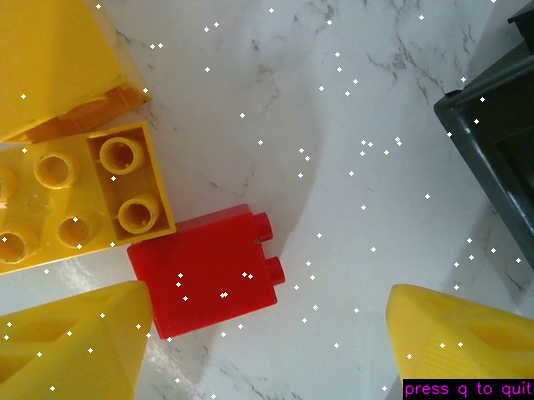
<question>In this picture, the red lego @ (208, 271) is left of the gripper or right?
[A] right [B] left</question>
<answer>B</answer>
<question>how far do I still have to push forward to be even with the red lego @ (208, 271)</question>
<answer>0.7 cm</answer>
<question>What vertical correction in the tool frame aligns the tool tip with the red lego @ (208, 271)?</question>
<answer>0.5 cm up</answer>
